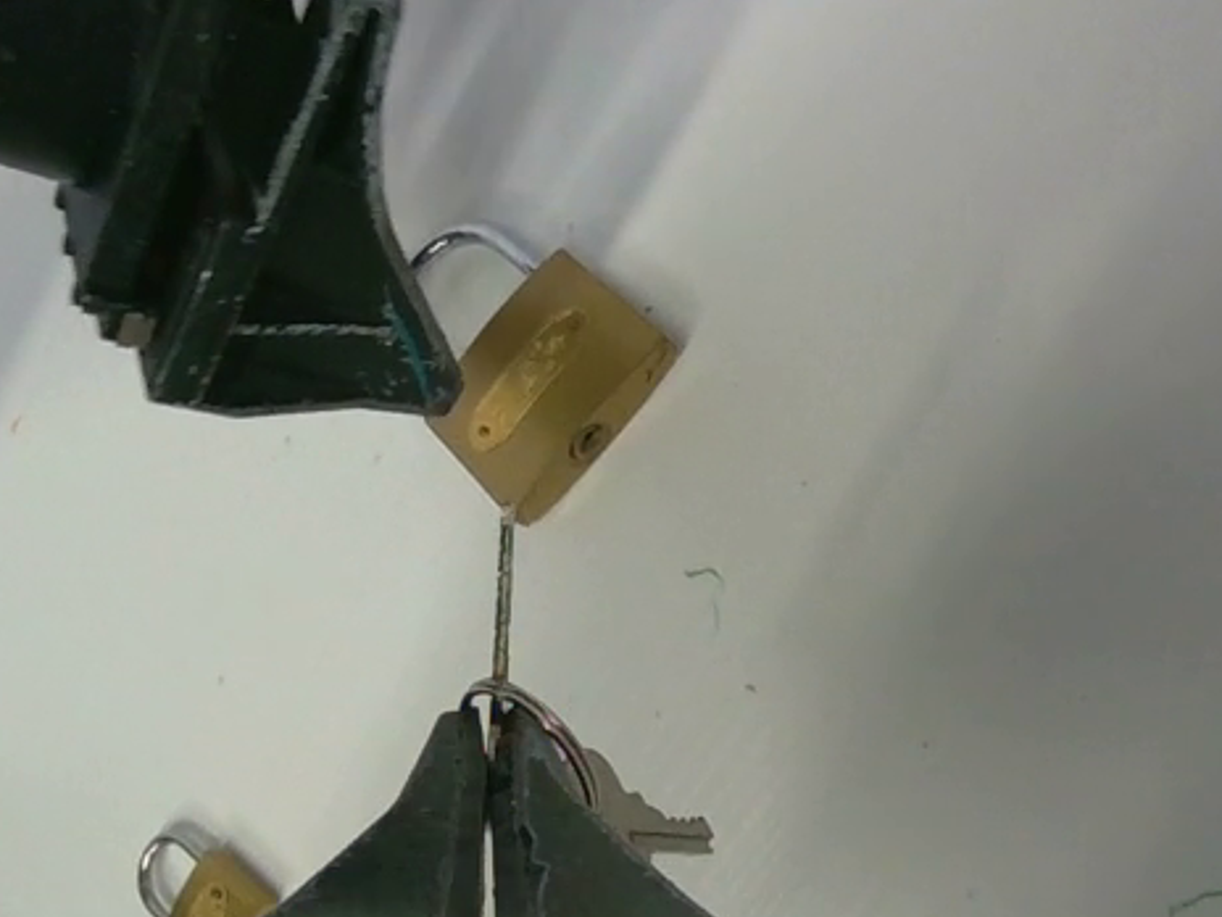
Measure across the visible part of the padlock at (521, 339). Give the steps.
Real size ≈ 6.4 cm
Edge pixels: (438, 431), (585, 270)
Size in pixels = √((585 − 438)² + (431 − 270)²) = 218 px
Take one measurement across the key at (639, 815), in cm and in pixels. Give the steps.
Real size ≈ 3.4 cm
Edge pixels: (596, 788), (702, 855)
Size in pixels = √((702 − 596)² + (855 − 788)²) = 125 px
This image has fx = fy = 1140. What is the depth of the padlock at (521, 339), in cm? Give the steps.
Depth = focal length × real size / size in pixels = 1140 × 6.4 / 218 = 33.5 cm
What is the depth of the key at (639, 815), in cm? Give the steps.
Depth = focal length × real size / size in pixels = 1140 × 3.4 / 125 = 31.0 cm
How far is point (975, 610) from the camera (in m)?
0.266
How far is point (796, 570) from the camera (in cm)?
29.2
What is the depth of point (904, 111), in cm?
29.8
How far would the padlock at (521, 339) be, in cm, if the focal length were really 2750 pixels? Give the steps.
Depth = focal length × real size / size in pixels = 2750 × 6.4 / 218 = 80.7 cm
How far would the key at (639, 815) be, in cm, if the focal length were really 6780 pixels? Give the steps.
Depth = focal length × real size / size in pixels = 6780 × 3.4 / 125 = 184.4 cm
